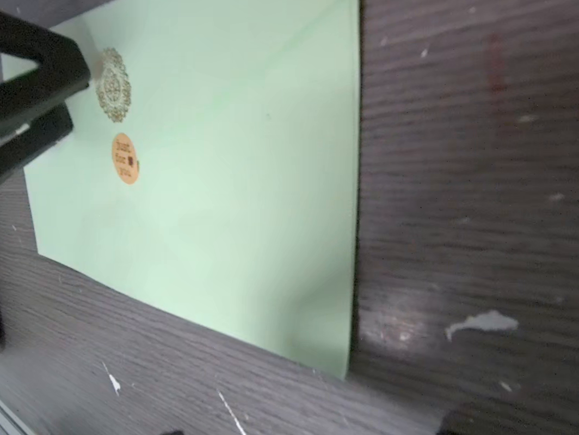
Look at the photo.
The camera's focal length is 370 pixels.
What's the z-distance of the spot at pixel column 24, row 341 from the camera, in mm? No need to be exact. 311 mm
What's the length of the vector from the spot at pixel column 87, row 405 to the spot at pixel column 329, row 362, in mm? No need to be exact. 216 mm
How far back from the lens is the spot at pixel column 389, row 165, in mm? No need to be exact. 86 mm
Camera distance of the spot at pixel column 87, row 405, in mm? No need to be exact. 249 mm
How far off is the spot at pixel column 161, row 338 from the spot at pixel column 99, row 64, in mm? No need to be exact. 110 mm
